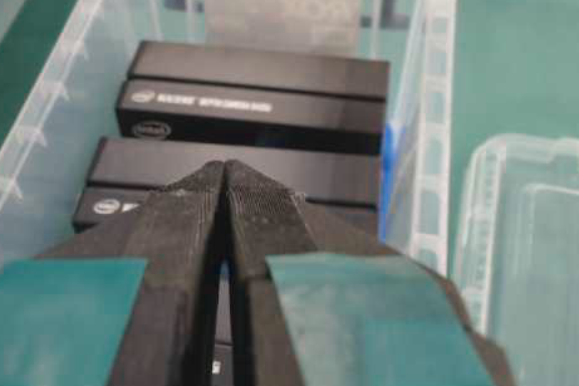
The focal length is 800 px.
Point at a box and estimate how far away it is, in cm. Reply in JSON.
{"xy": [153, 108], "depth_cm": 41.8}
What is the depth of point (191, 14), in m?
0.487
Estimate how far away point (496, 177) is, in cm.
50.6
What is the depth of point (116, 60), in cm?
44.3
